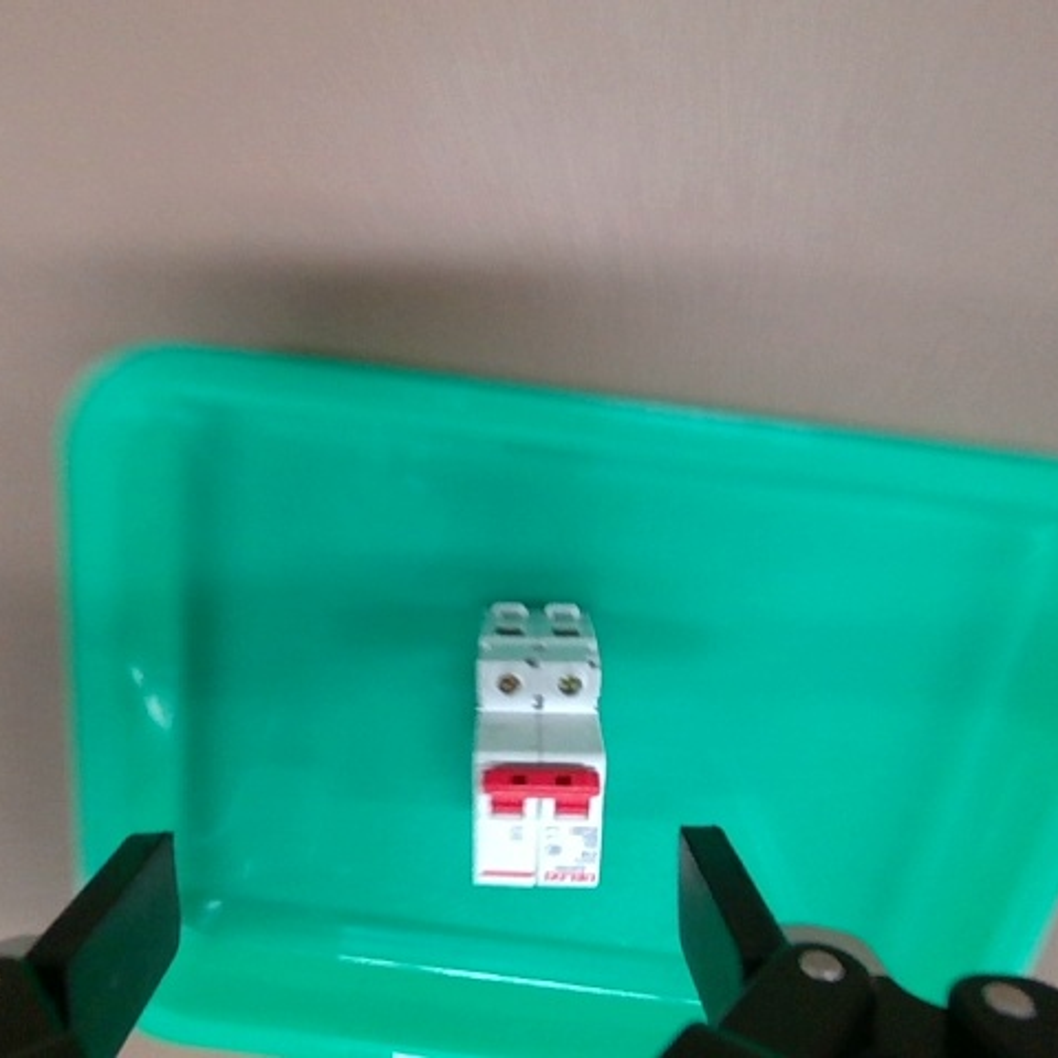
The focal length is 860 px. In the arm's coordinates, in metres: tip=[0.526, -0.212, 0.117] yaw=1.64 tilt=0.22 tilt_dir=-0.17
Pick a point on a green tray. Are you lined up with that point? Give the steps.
Green tray: at (882, 649)
Spot straight below the gripper: (465, 591)
Error right in the image ~ 0.138 m
Error up in the image ~ -0.020 m
Image right, in the arm's axes = (cos(yaw), sin(yaw)) = (cos(1.64), sin(1.64)) = (-0.069, 0.998)
Image up, in the arm's axes = (-sin(yaw), cos(yaw)) = (-0.998, -0.069)
Move = error right * image right + error up * image up = 0.138 * (-0.069, 0.998) + (-0.020) * (-0.998, -0.069) = (0.010, 0.139) m
Goal = tip + move = (0.526, -0.212) + (0.010, 0.139) = (0.536, -0.073) m
Length of the move = sqrt(0.010**2 + 0.139**2) = 0.139 m
Lined up (within 0.02 m)? 0.139 >= 0.02, so no
